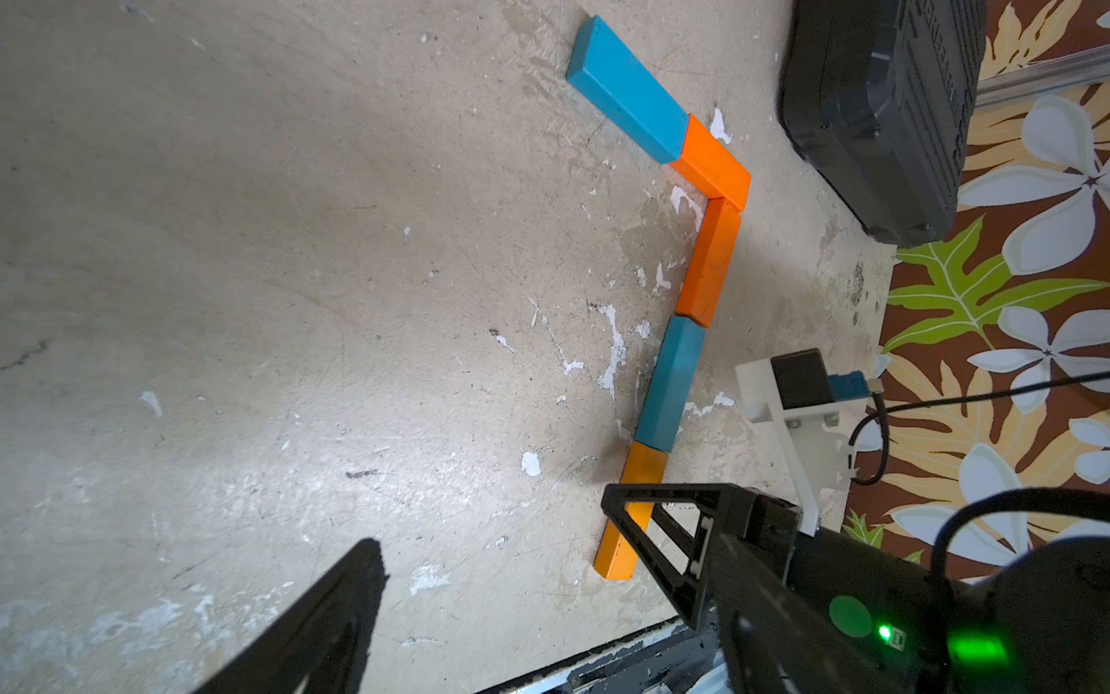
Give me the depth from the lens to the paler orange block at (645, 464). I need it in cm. Estimated at 27.3cm.
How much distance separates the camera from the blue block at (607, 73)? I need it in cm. The blue block at (607, 73) sits about 21.0cm away.
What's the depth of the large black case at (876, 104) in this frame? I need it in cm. It's roughly 30.5cm from the lens.
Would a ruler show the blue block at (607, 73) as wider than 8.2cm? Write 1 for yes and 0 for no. 0
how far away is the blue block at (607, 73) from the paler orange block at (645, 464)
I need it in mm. The distance is about 228mm.
